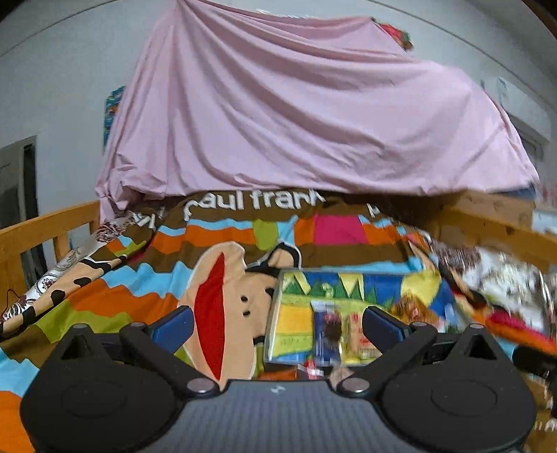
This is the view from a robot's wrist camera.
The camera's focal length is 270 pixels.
what's the real distance point (319, 220) to point (275, 36)
Give it in cm. Number only.
Answer: 66.9
what's the real distance point (453, 321) to point (132, 109)
Give it in cm. Number only.
Answer: 105.8
what's the real distance point (298, 243) to point (212, 133)
Give it in cm. Number only.
Answer: 47.3
What's the camera's distance to point (213, 282)? Give it in cm. Number only.
Answer: 46.4
Depth of point (319, 220) from the viewer? Give it in cm. Number only.
Answer: 65.2
Say which is more distant from the camera: point (132, 109) or point (298, 243).
Answer: point (132, 109)
Is the distance from the camera to point (212, 133) smaller than the distance from the camera to point (453, 321)? True or false?
Answer: false
I need to know: is point (275, 36) over 40 centimetres from the camera? True or false?
Answer: true
